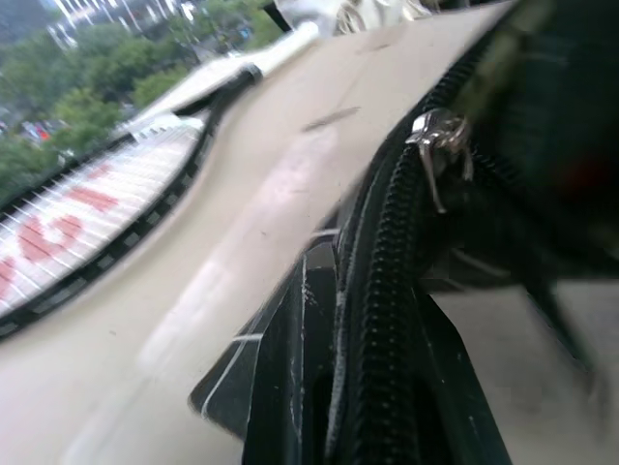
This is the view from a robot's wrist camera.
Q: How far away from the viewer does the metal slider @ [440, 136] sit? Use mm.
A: 70
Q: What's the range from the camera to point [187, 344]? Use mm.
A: 219
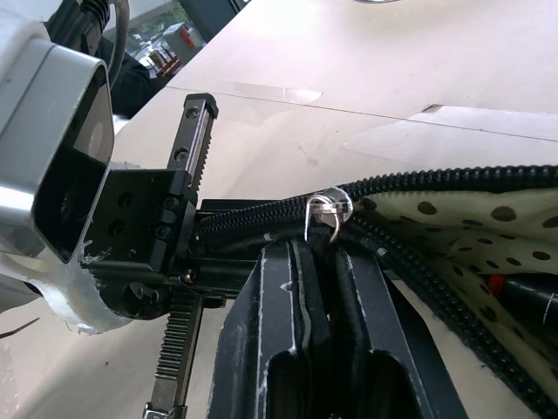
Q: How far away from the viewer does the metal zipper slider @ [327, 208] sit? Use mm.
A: 82
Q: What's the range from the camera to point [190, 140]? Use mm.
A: 133
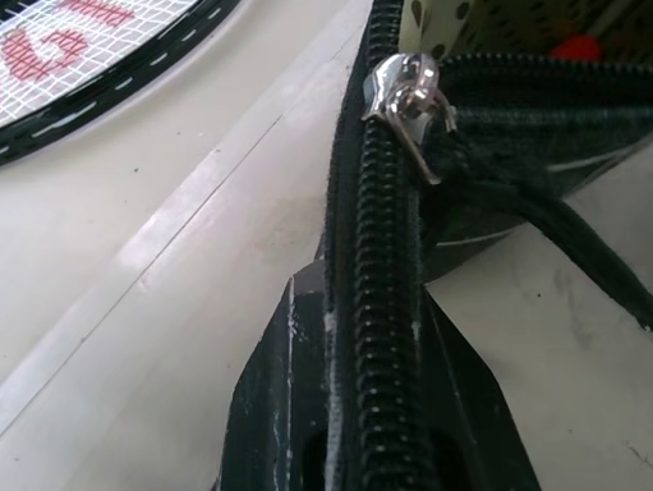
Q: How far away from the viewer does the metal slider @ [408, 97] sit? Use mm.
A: 60
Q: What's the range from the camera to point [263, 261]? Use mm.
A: 183
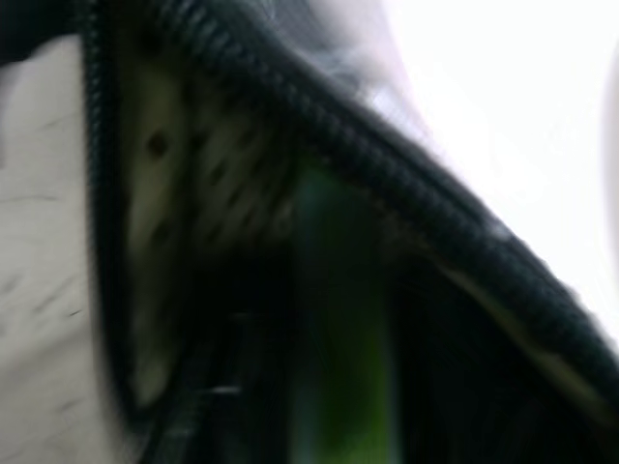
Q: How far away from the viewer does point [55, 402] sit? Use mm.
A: 101
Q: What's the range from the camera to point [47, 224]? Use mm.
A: 102
